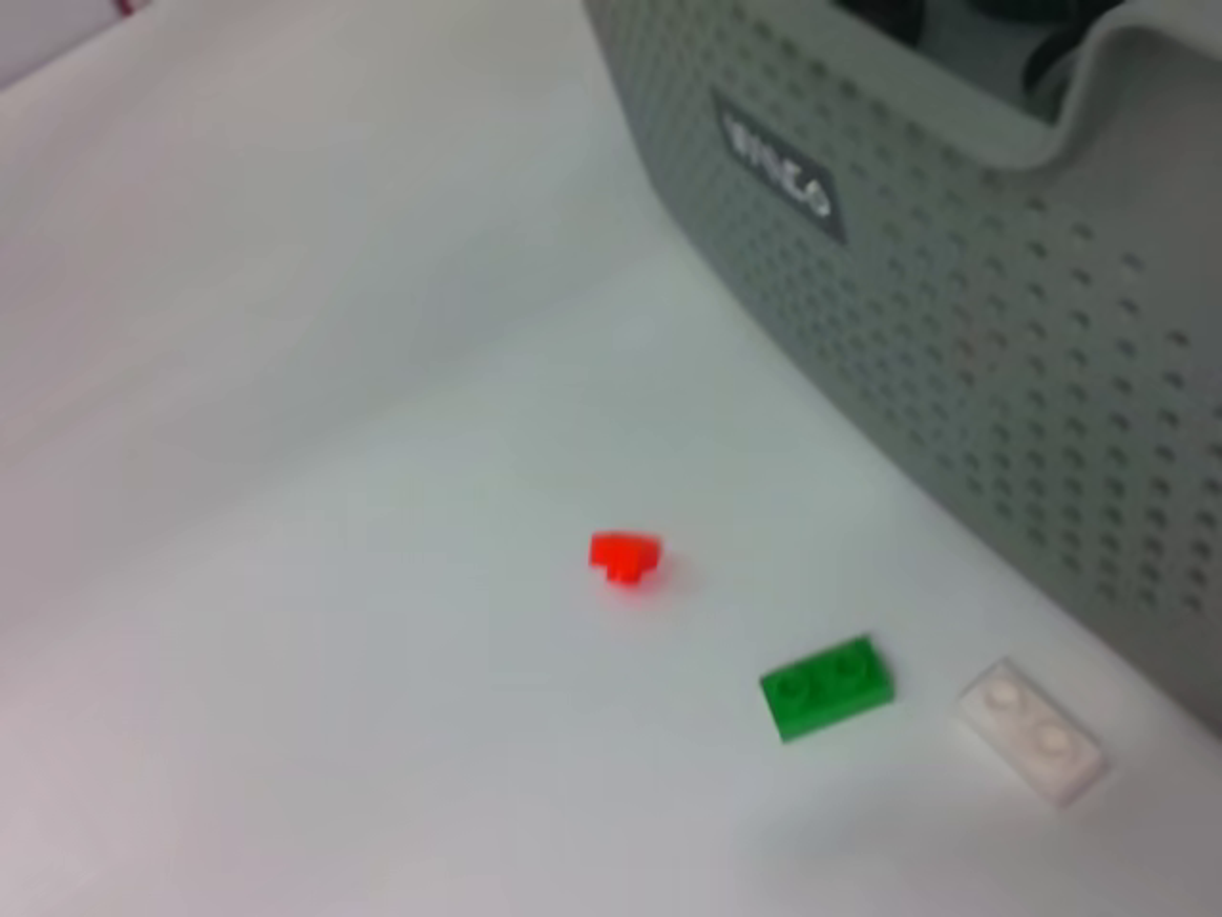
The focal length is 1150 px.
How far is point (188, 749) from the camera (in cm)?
36.0
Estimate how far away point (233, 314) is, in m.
0.478
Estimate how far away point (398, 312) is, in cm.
44.8
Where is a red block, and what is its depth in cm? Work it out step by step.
Pixel: (625, 554)
Endpoints: (590, 555), (659, 560)
Apparent size = sqrt((659 - 590)^2 + (560 - 555)^2) = 69 px
Physical size ≈ 2.0 cm
Distance from the camera = focal length * physical size / apparent size = 1150 * 2.0 / 69 = 33.3 cm
